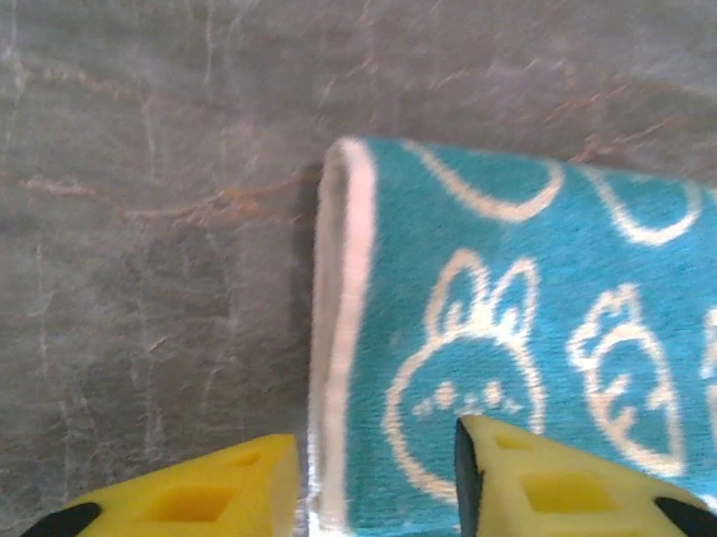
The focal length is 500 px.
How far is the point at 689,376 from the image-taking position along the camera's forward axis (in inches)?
6.52

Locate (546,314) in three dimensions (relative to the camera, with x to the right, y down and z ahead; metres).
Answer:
(0.054, 0.013, 0.143)

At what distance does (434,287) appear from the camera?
0.421 feet

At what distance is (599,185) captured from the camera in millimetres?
148

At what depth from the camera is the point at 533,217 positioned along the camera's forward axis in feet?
0.448

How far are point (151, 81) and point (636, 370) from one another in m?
0.165

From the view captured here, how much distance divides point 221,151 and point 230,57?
0.026m

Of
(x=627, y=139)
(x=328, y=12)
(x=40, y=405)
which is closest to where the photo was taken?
(x=40, y=405)

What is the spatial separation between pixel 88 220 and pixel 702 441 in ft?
0.642

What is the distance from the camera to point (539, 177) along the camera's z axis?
0.139m

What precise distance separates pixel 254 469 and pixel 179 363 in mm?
64

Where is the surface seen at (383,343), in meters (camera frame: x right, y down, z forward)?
(0.006, 0.019, 0.128)

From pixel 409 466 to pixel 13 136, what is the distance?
12.4cm

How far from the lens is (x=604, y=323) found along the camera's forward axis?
152 millimetres

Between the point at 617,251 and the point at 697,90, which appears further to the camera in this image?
the point at 697,90

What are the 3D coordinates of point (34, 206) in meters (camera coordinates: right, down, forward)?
(-0.076, -0.015, 0.118)

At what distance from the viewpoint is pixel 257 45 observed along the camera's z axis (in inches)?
5.33

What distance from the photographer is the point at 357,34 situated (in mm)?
145

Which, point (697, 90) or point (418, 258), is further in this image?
point (697, 90)

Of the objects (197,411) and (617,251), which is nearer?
(197,411)

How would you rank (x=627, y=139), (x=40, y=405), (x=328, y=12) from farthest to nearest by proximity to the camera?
(x=627, y=139)
(x=328, y=12)
(x=40, y=405)

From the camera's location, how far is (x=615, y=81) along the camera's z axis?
0.178m

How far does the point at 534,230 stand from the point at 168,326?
0.100 metres
